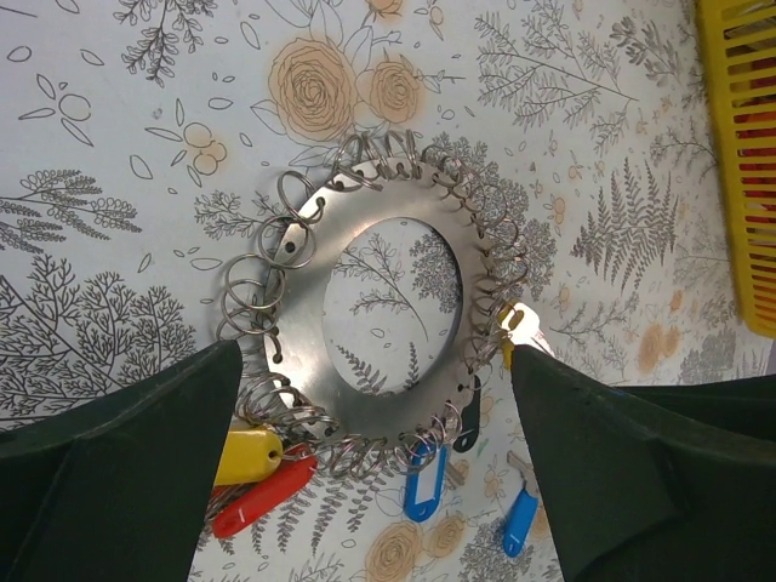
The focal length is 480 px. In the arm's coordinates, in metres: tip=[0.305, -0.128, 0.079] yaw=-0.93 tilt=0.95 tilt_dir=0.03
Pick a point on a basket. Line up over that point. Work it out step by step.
Basket: pixel (736, 27)
Spot straight below the gripper: (283, 321)
Error right in the image ≈ 0.349 m
Error up in the image ≈ 0.185 m
Image right, in the arm's axes = (cos(yaw), sin(yaw)) = (cos(-0.93), sin(-0.93)) = (0.598, -0.802)
Image up, in the arm's axes = (-sin(yaw), cos(yaw)) = (0.802, 0.598)
Move = error right · image right + error up · image up = 0.349 · (0.598, -0.802) + 0.185 · (0.802, 0.598) = (0.357, -0.169) m
New position = tip + move = (0.305, -0.128) + (0.357, -0.169) = (0.662, -0.297) m
Length of the move = √(0.357² + (-0.169)²) = 0.395 m
Lined up before the move (within 0.02 m)? 0.395 ≥ 0.02, so no
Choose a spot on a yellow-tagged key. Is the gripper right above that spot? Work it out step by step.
Yellow-tagged key: pixel (251, 454)
Spot straight below the gripper: (283, 321)
Error right in the image ≈ -0.019 m
Error up in the image ≈ -0.051 m
Image right, in the arm's axes = (cos(yaw), sin(yaw)) = (cos(-0.93), sin(-0.93)) = (0.598, -0.802)
Image up, in the arm's axes = (-sin(yaw), cos(yaw)) = (0.802, 0.598)
Move = error right · image right + error up · image up = -0.019 · (0.598, -0.802) + (-0.051) · (0.802, 0.598) = (-0.052, -0.015) m
New position = tip + move = (0.305, -0.128) + (-0.052, -0.015) = (0.253, -0.143) m
Length of the move = √((-0.052)² + (-0.015)²) = 0.054 m
Lined up (within 0.02 m)? 0.054 ≥ 0.02, so no
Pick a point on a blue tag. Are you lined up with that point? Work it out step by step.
Blue tag: pixel (424, 485)
Spot straight below the gripper: (283, 321)
Error right in the image ≈ 0.082 m
Error up in the image ≈ -0.102 m
Image right, in the arm's axes = (cos(yaw), sin(yaw)) = (cos(-0.93), sin(-0.93)) = (0.598, -0.802)
Image up, in the arm's axes = (-sin(yaw), cos(yaw)) = (0.802, 0.598)
Move = error right · image right + error up · image up = 0.082 · (0.598, -0.802) + (-0.102) · (0.802, 0.598) = (-0.033, -0.127) m
New position = tip + move = (0.305, -0.128) + (-0.033, -0.127) = (0.272, -0.255) m
Length of the move = √((-0.033)² + (-0.127)²) = 0.131 m
Lined up (within 0.02 m)? 0.131 ≥ 0.02, so no
